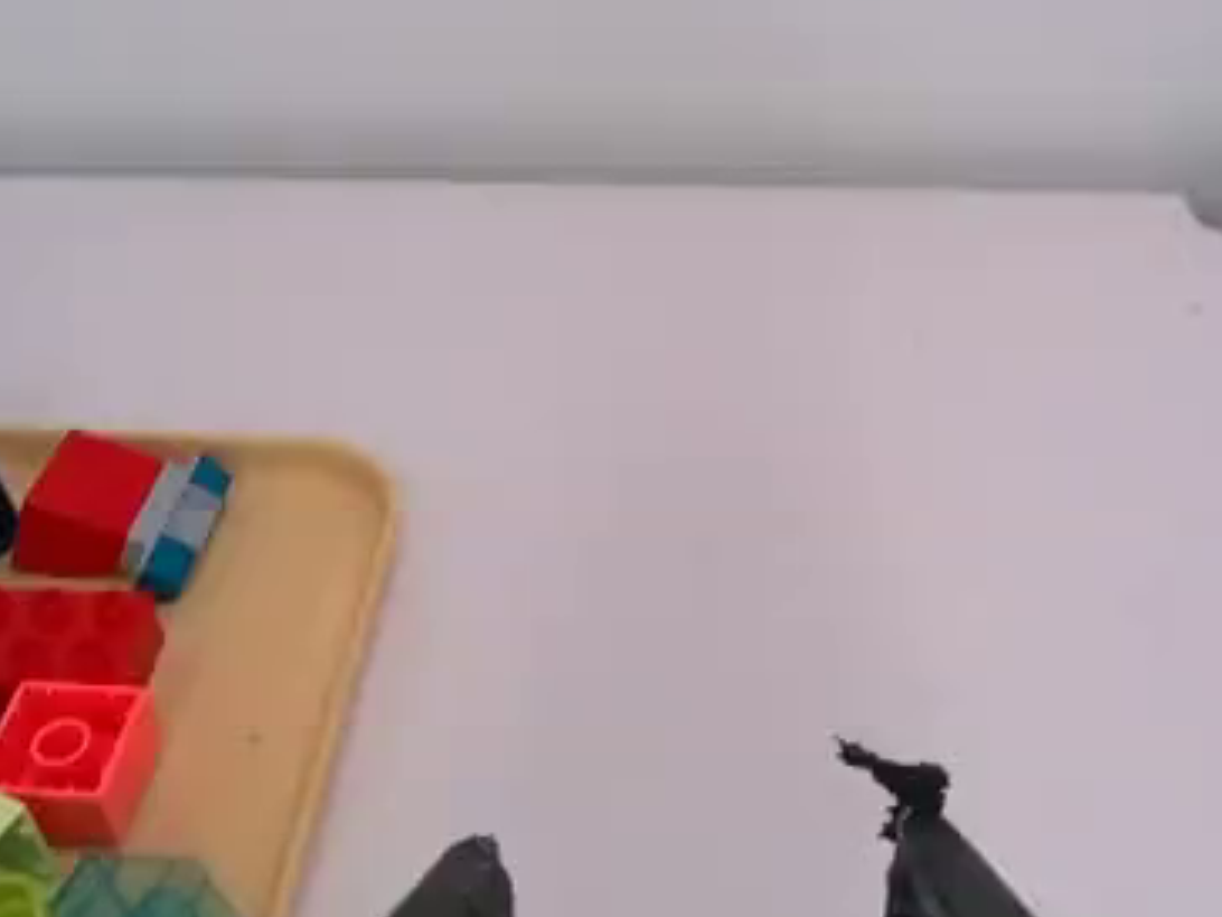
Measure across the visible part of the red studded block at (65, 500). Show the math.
Actual size ≈ 3.0 cm
Opposite edges: (30, 485), (129, 529)
Apparent size = √((129 - 30)² + (529 - 485)²) = 108 px
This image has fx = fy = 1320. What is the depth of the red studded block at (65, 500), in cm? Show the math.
Distance = focal length · actual size / apparent size = 1320 · 3.0 / 108 = 36.7 cm
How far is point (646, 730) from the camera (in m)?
0.348
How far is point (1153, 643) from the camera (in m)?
0.374
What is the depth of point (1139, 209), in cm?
55.7
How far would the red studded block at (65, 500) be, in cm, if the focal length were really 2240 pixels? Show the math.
Distance = focal length · actual size / apparent size = 2240 · 3.0 / 108 = 62.2 cm
